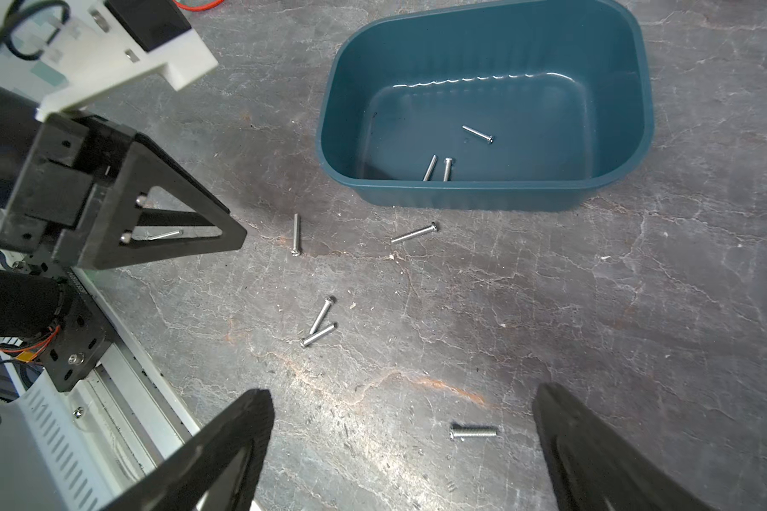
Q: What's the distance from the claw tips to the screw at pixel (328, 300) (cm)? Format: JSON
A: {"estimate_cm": 18.3}
